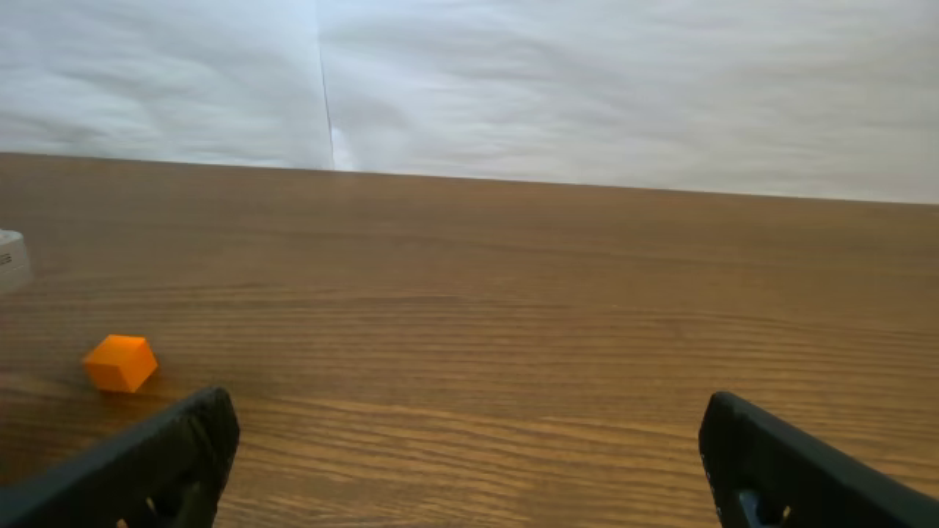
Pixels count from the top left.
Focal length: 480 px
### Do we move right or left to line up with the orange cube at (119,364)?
Left

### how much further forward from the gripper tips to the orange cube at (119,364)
About 16.6 centimetres

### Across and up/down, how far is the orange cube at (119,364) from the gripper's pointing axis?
22.9 centimetres left; 12.7 centimetres down

